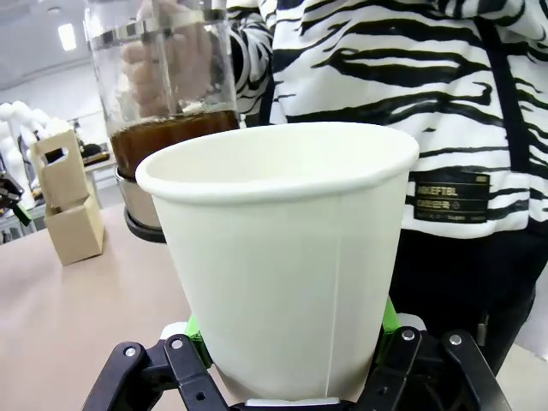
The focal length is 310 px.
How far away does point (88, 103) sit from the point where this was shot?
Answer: about 510.3 cm
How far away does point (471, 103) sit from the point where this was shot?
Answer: about 20.2 cm
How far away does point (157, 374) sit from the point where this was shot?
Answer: about 9.3 cm
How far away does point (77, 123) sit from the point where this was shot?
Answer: about 499.5 cm
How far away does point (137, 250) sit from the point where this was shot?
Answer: about 48.7 cm
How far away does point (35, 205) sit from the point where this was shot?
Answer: about 163.8 cm
